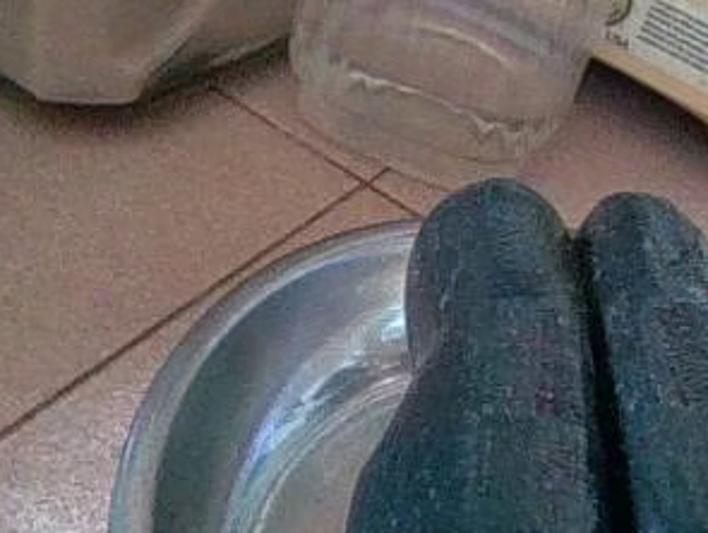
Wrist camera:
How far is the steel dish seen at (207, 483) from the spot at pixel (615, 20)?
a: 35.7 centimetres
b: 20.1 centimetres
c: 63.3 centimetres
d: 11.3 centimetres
b

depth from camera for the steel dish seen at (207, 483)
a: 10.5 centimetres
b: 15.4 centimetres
b

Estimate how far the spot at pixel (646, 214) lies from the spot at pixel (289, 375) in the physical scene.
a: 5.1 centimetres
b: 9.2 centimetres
b

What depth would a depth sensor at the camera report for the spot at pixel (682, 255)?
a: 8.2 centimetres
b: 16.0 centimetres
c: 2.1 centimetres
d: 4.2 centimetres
a

